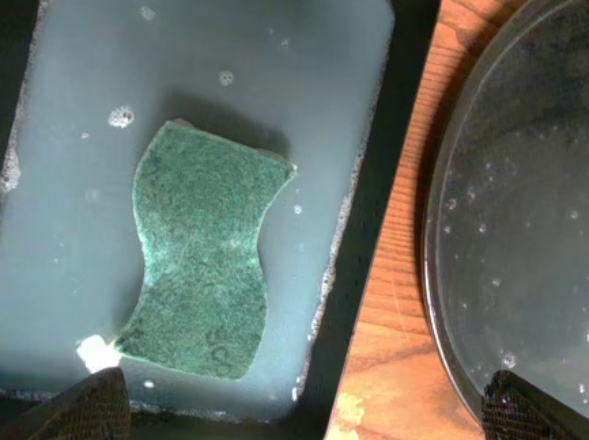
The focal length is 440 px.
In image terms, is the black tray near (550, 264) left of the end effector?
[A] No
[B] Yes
A
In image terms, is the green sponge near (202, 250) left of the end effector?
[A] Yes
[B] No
A
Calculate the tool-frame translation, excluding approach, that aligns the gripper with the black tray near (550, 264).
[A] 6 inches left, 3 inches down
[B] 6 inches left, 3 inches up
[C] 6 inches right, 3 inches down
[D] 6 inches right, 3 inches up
C
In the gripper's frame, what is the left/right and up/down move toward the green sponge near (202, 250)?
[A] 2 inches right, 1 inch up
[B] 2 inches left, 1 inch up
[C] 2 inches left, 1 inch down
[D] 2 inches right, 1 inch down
C
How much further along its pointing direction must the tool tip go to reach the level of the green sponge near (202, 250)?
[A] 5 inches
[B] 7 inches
A
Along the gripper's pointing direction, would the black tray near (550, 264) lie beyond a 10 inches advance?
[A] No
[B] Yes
A
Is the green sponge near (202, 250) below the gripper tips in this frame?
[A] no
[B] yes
A
